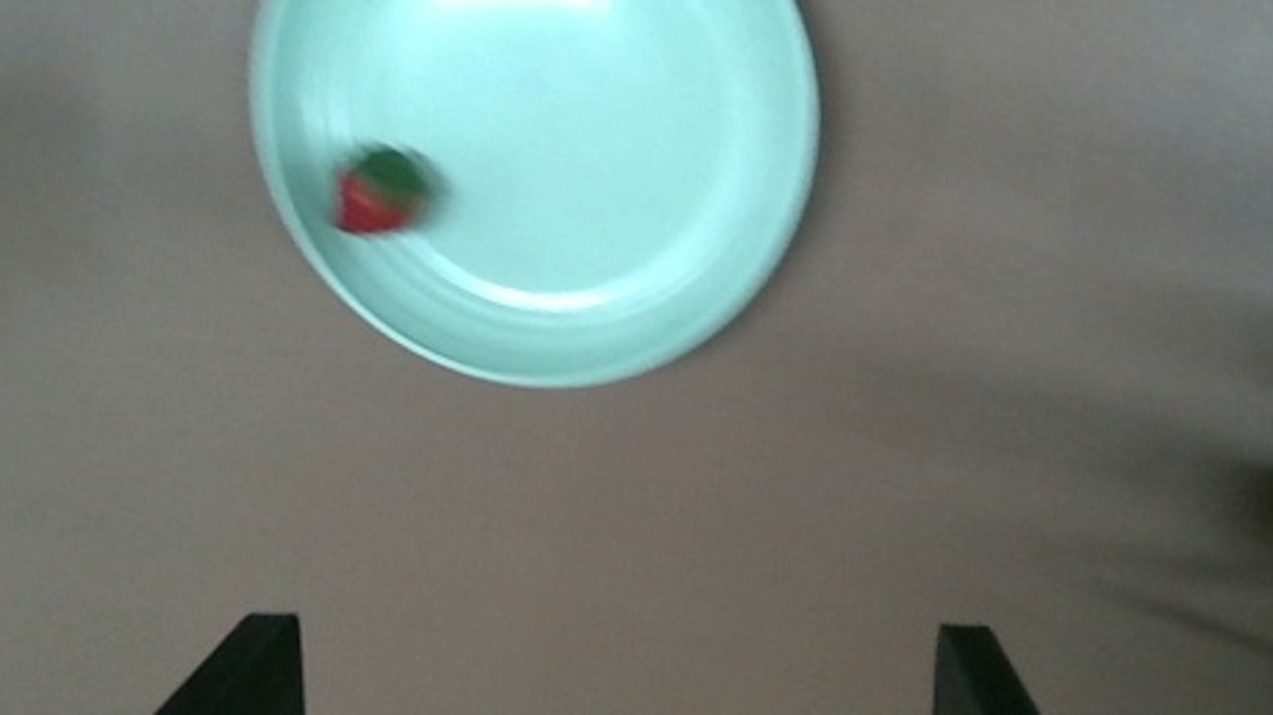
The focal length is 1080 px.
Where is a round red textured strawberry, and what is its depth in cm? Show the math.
Pixel: (381, 195)
Opposite edges: (336, 191), (428, 191)
Size in the image = 428 - 336 = 92 px
True size ~ 3.2 cm
Depth = focal length * true size / size in the image = 1080 * 3.2 / 92 = 37.6 cm
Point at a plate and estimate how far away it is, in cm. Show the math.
Pixel: (517, 1)
Opposite edges: (253, 99), (816, 99)
Size in the image = 816 - 253 = 563 px
True size ~ 20.1 cm
Depth = focal length * true size / size in the image = 1080 * 20.1 / 563 = 38.6 cm
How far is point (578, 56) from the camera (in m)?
0.388
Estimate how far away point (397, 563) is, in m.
0.455
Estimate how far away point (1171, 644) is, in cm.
42.7
